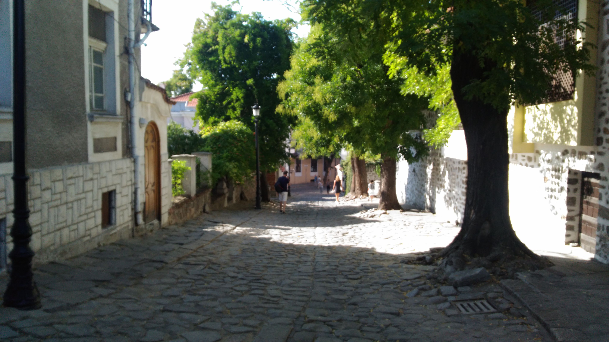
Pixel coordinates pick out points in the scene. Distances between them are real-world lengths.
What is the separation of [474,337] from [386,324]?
3.21 ft

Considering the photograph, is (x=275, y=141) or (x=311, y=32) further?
(x=275, y=141)

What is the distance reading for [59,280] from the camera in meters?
6.00

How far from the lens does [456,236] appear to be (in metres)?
7.66

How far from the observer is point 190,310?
18.5 ft

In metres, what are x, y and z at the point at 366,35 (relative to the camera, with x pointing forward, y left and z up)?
(8.45, -1.11, 2.42)

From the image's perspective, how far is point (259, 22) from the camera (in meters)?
21.4

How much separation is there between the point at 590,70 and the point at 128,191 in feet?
27.4

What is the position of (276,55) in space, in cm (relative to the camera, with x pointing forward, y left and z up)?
(2191, 130, 538)

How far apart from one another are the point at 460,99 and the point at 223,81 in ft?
53.3

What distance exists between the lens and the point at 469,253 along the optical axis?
7.22 meters

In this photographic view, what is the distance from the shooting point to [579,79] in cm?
781

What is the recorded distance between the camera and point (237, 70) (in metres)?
21.8

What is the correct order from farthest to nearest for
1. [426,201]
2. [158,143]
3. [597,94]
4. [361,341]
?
[426,201]
[158,143]
[597,94]
[361,341]

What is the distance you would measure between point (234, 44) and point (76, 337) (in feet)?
60.2

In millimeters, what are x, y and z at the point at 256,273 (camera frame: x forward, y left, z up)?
(7801, 800, -1701)

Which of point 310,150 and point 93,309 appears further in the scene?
point 310,150

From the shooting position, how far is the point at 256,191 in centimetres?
1969

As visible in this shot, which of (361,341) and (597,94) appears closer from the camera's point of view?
(361,341)

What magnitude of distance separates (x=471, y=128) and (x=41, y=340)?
6273mm

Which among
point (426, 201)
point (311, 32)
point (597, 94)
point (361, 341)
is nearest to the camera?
point (361, 341)

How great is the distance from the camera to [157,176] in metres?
11.1

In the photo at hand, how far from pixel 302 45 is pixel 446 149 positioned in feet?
20.9
